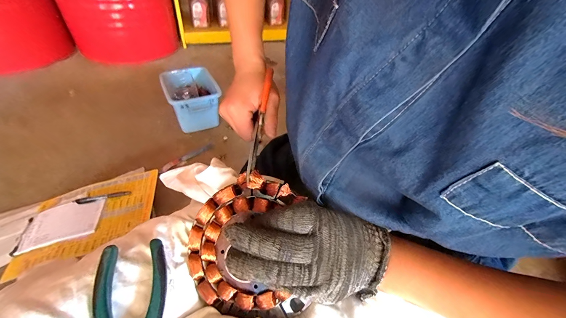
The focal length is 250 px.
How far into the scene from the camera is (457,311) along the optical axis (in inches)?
8.51

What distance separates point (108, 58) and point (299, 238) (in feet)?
4.96

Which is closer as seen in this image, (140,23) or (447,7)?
(447,7)

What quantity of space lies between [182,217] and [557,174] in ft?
1.03

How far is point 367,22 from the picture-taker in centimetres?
16.0

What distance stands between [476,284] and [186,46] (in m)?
1.77

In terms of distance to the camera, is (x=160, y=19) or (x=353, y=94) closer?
(x=353, y=94)

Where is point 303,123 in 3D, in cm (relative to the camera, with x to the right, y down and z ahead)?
(1.8, -3.2, 22.5)

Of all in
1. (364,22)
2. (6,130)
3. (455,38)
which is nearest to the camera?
(455,38)

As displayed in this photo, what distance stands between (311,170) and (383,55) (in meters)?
0.11

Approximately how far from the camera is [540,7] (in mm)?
109

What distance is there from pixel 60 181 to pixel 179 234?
2.523ft

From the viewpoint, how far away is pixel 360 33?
0.533 feet

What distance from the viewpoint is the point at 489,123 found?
133 millimetres

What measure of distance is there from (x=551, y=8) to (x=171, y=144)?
0.99 meters

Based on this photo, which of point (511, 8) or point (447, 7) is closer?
point (511, 8)

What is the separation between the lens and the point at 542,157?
0.13 meters

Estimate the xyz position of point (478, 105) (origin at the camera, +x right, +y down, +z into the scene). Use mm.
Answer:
(104, -29, 135)

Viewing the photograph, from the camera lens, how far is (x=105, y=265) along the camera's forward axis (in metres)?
0.23

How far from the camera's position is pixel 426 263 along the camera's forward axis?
233 millimetres

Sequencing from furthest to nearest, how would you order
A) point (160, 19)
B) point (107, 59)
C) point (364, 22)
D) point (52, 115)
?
point (160, 19), point (107, 59), point (52, 115), point (364, 22)

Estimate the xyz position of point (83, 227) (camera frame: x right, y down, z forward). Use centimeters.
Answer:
(-45.2, 15.6, 57.4)

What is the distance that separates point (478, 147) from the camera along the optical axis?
140mm
